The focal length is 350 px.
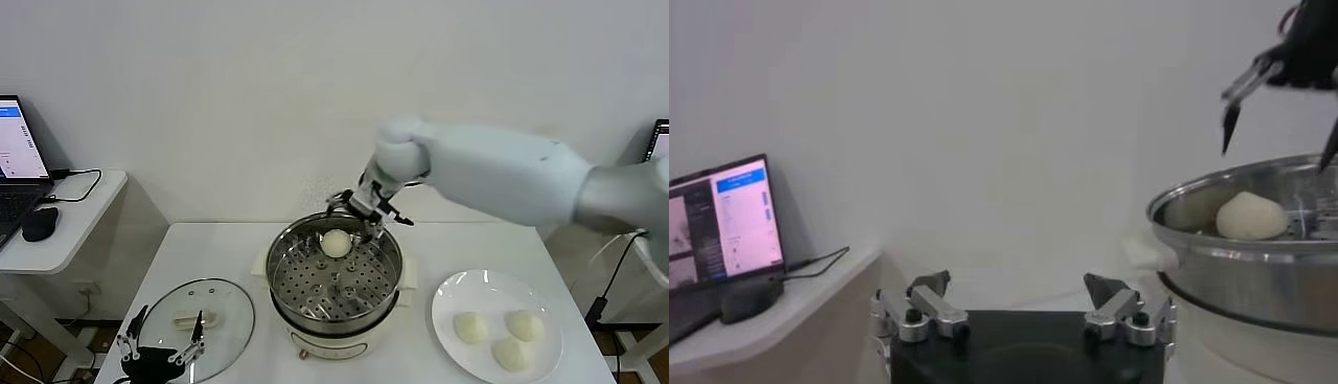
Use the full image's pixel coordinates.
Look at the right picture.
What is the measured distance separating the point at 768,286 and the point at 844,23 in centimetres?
49.0

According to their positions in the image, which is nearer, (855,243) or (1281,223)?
(1281,223)

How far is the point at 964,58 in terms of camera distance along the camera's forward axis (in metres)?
0.652

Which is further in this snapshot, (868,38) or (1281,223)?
(868,38)

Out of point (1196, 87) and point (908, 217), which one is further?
point (908, 217)

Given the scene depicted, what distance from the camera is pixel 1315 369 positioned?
0.884 ft

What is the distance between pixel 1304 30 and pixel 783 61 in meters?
0.812

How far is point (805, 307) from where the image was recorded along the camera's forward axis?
0.478 meters

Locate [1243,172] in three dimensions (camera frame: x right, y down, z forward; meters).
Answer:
(0.332, -0.028, 0.472)

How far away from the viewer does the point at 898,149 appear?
0.690 meters

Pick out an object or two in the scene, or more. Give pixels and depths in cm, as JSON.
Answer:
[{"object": "steamer", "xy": [1255, 261], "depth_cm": 26.9}]

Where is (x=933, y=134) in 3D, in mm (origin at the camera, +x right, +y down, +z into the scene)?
(-138, -113, 680)

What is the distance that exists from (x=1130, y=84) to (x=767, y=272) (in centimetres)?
79.9

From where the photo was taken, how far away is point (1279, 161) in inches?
17.95

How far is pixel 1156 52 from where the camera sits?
621 mm

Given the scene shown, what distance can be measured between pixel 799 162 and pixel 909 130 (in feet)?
0.819

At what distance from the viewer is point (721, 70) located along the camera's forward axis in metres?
0.694

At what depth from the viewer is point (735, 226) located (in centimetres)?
70.3
